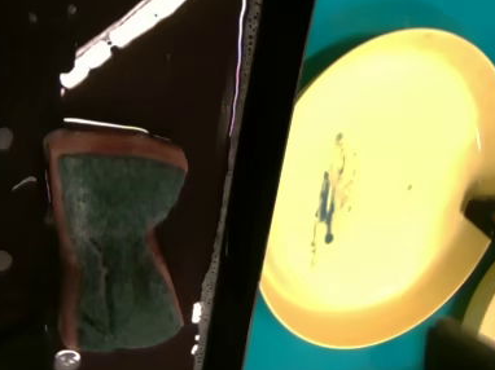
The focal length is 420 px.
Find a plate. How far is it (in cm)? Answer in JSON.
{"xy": [401, 139], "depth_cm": 24.6}
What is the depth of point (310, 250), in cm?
24.3
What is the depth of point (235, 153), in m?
0.20
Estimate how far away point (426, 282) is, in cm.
28.8
